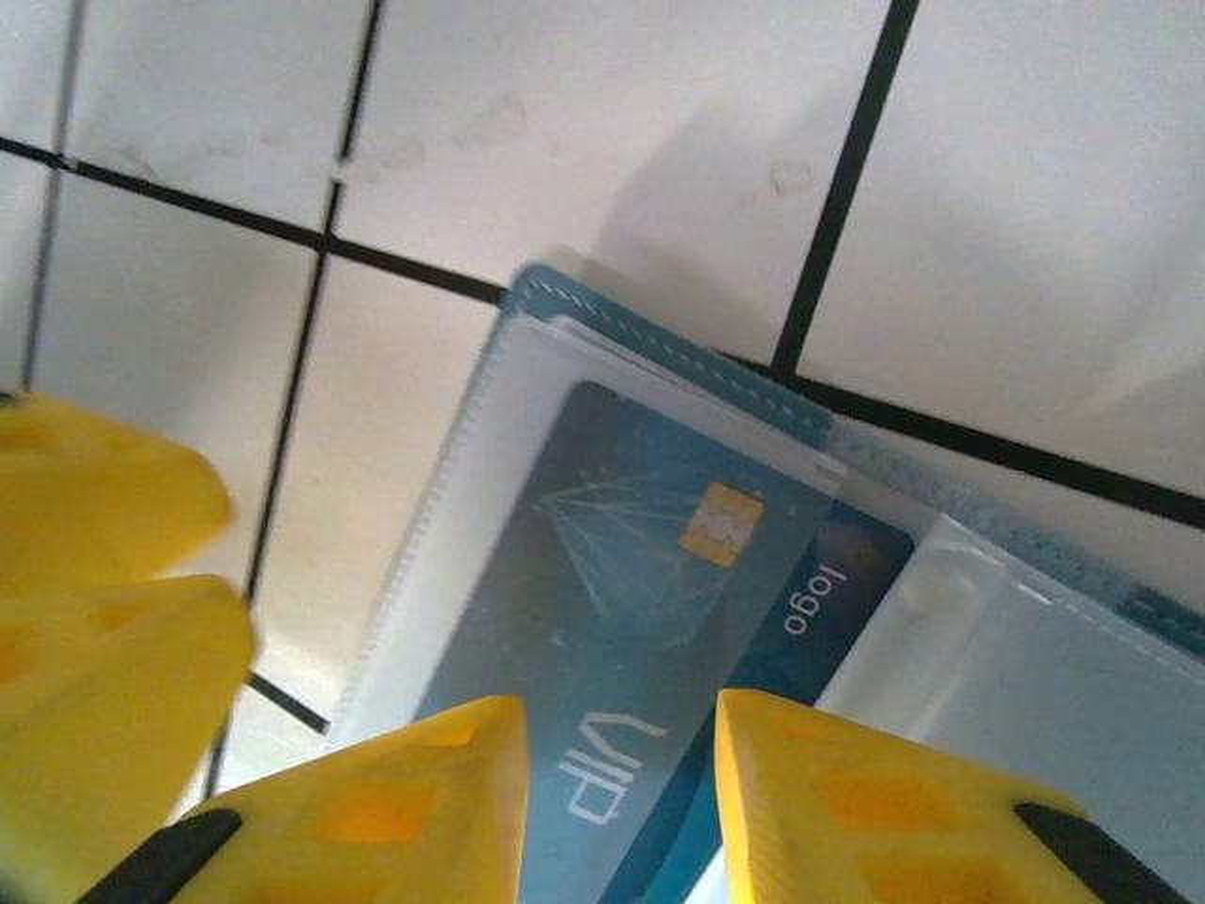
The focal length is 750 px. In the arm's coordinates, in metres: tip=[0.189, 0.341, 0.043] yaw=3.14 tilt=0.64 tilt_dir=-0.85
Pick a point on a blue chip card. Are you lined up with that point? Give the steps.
Blue chip card: at (622, 586)
Spot straight below the gripper: (671, 693)
Gap right in the picture ≈ -0.006 m
Gap up in the picture ≈ 0.016 m
Picture right, in the arm's axes = (cos(yaw), sin(yaw)) = (cos(3.14), sin(3.14)) = (-1.000, 0.002)
Picture up, in the arm's axes = (-sin(yaw), cos(yaw)) = (-0.002, -1.000)
Move = gap right × picture right + gap up × picture up = -0.006 × (-1.000, 0.002) + 0.016 × (-0.002, -1.000) = (0.006, -0.016) m
Target = tip + move = (0.189, 0.341) + (0.006, -0.016) = (0.195, 0.325) m
Distance to move = √(0.006² + (-0.016)²) = 0.017 m
Lined up (within 0.02 m)? 0.017 < 0.02, so yes
